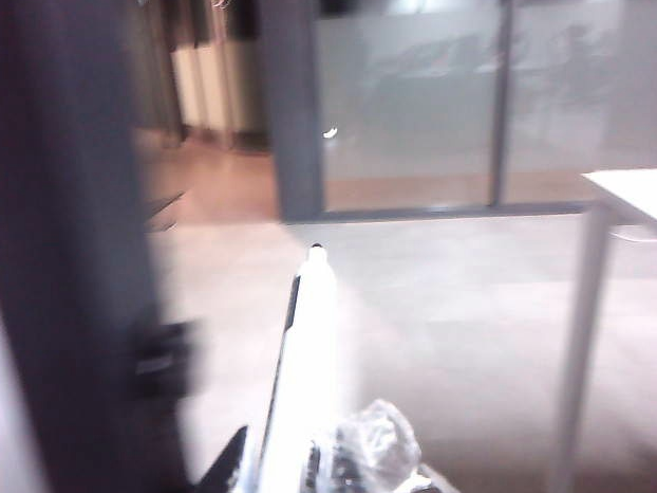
Question: What's the camera's distance to pixel [467, 151], in m?
Answer: about 2.69m

Question: I'd like the distance from the camera to pixel [21, 372]. Answer in m.
Answer: about 0.11m

Question: Compare pixel [644, 320] with pixel [567, 236]: which one is closer to the camera?
Answer: pixel [644, 320]

Question: Could you estimate how far pixel [521, 445] is from the camera, in m?
Answer: about 1.24m

Question: Looking at this photo, what's the depth of pixel [570, 235], in m?
Answer: about 2.51m

